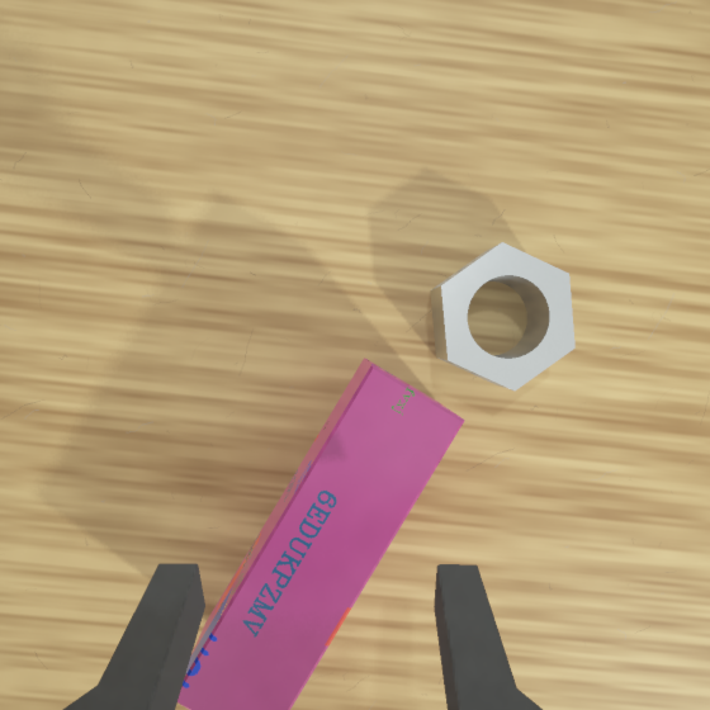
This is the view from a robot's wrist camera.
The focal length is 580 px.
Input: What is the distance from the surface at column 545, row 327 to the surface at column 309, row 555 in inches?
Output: About 4 inches
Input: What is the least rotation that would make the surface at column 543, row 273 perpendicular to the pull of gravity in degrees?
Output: About 0°
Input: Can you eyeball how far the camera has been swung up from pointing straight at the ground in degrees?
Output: About 3°
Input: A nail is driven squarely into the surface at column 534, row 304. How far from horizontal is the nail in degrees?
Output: About 0°
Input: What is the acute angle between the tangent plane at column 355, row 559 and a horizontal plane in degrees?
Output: About 0°
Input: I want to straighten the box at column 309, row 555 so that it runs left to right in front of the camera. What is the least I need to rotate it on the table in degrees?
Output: About 59°
